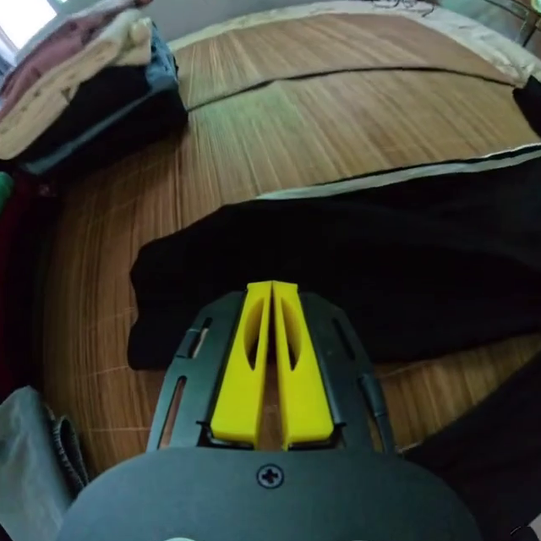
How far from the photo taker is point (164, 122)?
353mm

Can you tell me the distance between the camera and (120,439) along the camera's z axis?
194 millimetres

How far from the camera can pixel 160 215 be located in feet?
0.985

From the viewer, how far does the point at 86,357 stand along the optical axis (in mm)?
241

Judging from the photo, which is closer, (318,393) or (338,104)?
(318,393)

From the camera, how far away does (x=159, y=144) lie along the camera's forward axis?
1.229 ft

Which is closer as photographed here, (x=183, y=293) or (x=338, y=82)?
(x=183, y=293)

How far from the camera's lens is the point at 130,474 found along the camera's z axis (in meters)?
0.038

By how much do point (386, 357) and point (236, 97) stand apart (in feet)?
1.587

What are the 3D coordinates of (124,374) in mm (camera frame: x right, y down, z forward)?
(-167, 115, 224)

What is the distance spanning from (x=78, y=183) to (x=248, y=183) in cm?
41.0

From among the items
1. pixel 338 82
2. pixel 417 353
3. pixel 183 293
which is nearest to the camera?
pixel 417 353

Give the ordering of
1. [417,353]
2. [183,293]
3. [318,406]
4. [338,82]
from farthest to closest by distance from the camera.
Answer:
[338,82] > [183,293] > [417,353] > [318,406]

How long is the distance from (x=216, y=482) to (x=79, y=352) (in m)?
0.329

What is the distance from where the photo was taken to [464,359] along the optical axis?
0.166 meters

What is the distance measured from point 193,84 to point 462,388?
73.1cm

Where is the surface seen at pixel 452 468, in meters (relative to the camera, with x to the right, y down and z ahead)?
(0.163, 0.170, 0.123)

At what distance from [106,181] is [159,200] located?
176 millimetres

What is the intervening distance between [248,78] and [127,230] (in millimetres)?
401

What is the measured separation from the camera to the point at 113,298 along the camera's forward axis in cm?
26.5

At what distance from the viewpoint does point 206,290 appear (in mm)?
243

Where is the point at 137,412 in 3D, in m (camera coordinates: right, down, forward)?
(-0.146, 0.151, 0.204)

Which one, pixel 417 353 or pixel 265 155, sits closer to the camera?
pixel 417 353
